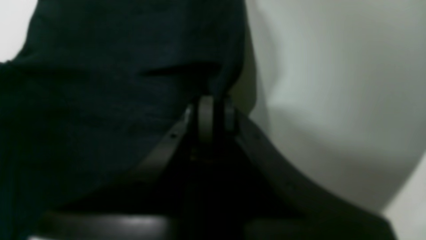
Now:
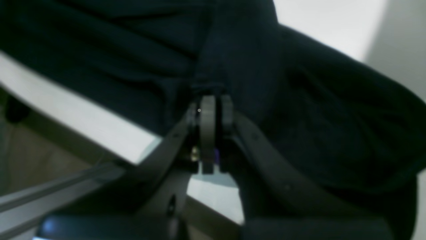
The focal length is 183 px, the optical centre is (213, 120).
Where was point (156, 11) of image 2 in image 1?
out of view
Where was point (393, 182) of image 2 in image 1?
out of view
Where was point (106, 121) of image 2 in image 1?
out of view
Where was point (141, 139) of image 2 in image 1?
out of view
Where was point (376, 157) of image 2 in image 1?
out of view
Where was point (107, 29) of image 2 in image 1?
out of view
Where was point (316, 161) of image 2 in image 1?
out of view
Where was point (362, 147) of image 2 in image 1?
out of view
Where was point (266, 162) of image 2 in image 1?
on the gripper
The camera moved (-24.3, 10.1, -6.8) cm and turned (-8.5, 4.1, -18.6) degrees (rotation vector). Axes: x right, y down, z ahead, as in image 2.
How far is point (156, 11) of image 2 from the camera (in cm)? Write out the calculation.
Match in image 1: out of view, so can't triangulate
Depth ≈ 19.3 cm
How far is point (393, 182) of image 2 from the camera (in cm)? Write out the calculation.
Match in image 1: out of view, so can't triangulate
Depth ≈ 16.7 cm
